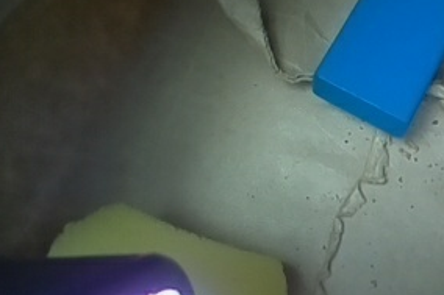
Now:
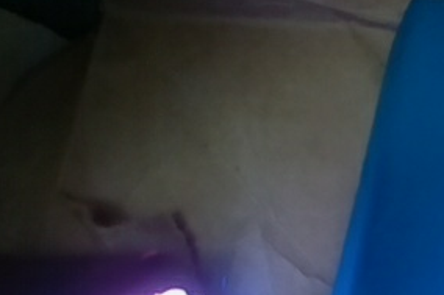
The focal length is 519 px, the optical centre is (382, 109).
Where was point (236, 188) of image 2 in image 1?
out of view
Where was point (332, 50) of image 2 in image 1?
out of view
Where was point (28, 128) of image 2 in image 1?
out of view
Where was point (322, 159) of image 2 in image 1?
out of view
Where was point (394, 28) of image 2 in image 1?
out of view
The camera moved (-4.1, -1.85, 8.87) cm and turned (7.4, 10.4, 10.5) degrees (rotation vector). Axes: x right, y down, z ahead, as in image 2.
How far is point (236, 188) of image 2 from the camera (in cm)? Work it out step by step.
In image 1: out of view, so can't triangulate
Depth ≈ 7.4 cm
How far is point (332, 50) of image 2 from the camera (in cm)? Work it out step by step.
In image 1: out of view, so can't triangulate
Depth ≈ 8.4 cm
